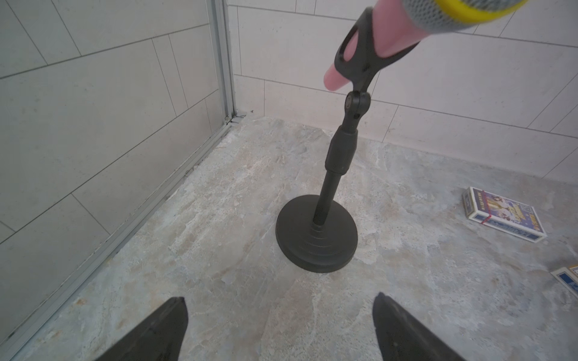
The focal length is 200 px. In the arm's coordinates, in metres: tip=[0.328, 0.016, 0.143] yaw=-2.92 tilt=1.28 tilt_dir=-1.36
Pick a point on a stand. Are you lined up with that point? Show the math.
Stand: pixel (316, 229)
Where the gripper would land if lowered straight down: (273, 356)
Offset right in the picture ≈ 0.051 m
Offset up in the picture ≈ 0.119 m
Picture right, in the arm's axes = (cos(yaw), sin(yaw)) = (cos(-2.92), sin(-2.92)) = (-0.976, -0.220)
Picture up, in the arm's axes = (-sin(yaw), cos(yaw)) = (0.220, -0.976)
Move = offset right * picture right + offset up * picture up = 0.051 * (-0.976, -0.220) + 0.119 * (0.220, -0.976) = (-0.024, -0.127) m
New position = tip + move = (0.328, 0.016) + (-0.024, -0.127) = (0.304, -0.111) m
Distance to move = sqrt((-0.024)^2 + (-0.127)^2) = 0.129 m
Lined up (within 0.02 m)? 0.129 >= 0.02, so no
